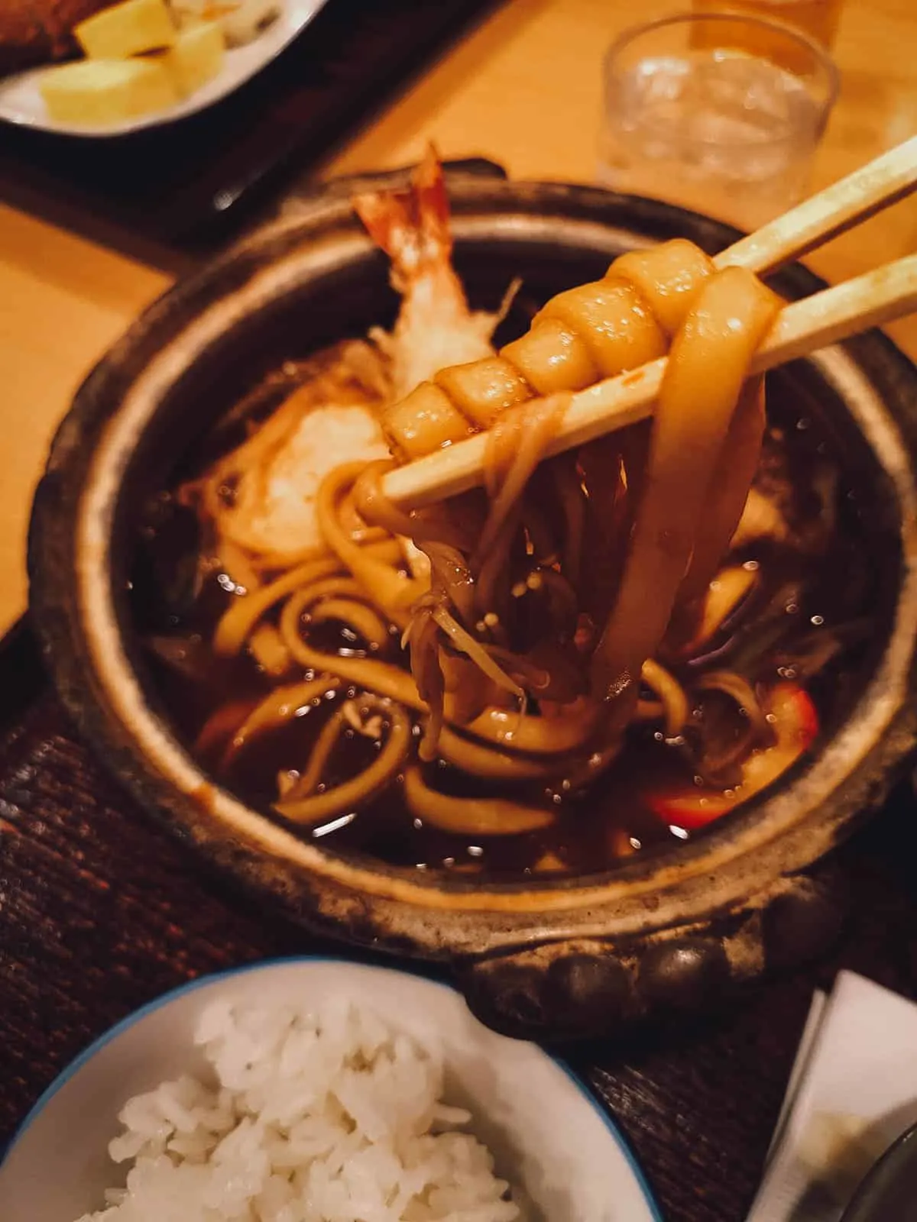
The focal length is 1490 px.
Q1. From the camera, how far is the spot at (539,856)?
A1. 340 mm, roughly.

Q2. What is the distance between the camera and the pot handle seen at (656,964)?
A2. About 285 mm from the camera.

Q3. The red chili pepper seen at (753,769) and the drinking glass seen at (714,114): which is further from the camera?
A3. The drinking glass is the farther one.

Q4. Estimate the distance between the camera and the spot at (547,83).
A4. I'd estimate 524 mm.

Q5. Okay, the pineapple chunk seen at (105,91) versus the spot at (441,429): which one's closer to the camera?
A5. The nearer one is the spot at (441,429).

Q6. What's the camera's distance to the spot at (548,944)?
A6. I'd say 292 mm.

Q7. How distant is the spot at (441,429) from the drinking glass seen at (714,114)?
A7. 263 mm

